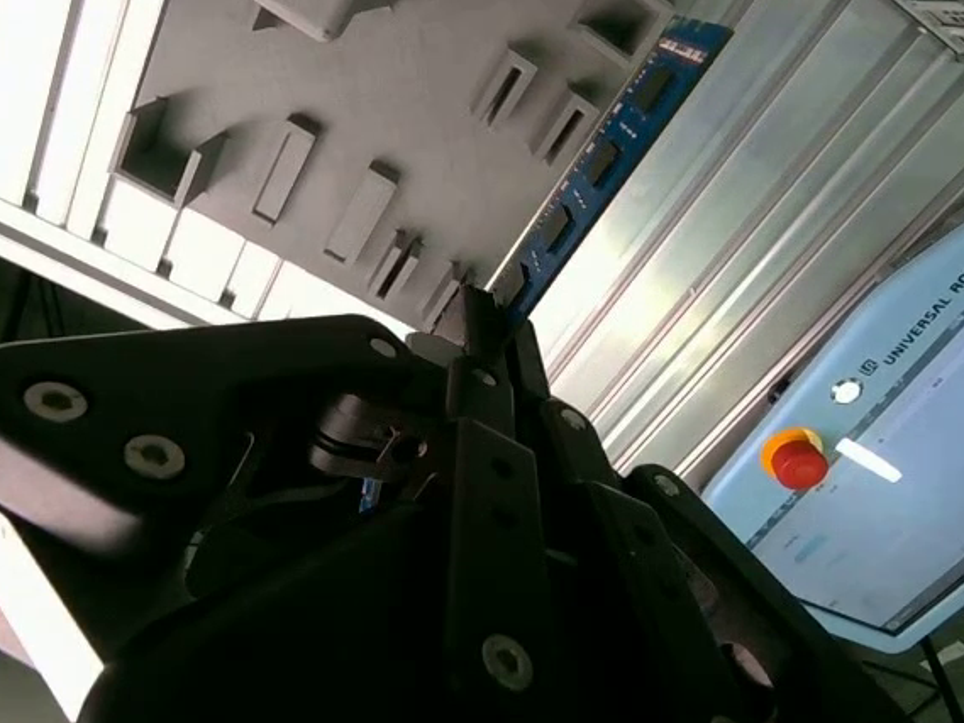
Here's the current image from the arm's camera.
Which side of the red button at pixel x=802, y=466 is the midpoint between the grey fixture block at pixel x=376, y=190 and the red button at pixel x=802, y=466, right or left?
left
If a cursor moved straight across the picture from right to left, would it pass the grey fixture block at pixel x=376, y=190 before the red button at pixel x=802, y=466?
no
